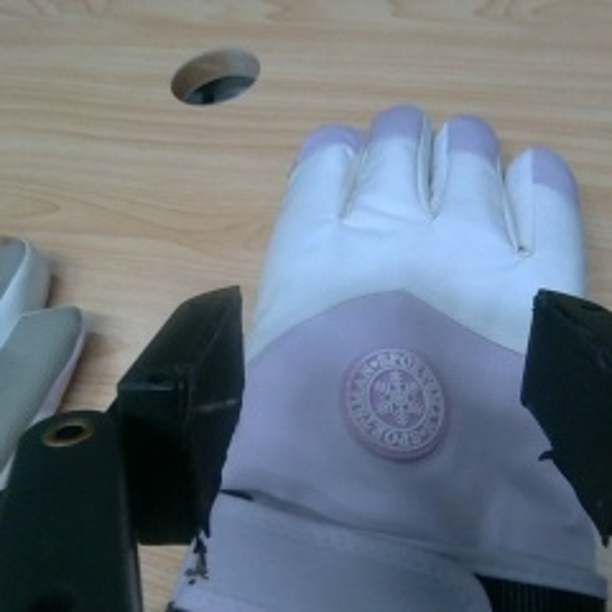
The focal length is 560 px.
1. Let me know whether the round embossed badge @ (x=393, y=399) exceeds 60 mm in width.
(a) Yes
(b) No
b
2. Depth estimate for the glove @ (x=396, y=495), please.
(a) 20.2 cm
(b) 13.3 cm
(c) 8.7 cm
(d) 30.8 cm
b
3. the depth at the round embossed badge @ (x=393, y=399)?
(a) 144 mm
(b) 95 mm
a
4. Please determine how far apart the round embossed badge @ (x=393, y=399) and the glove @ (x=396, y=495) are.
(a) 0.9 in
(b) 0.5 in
a
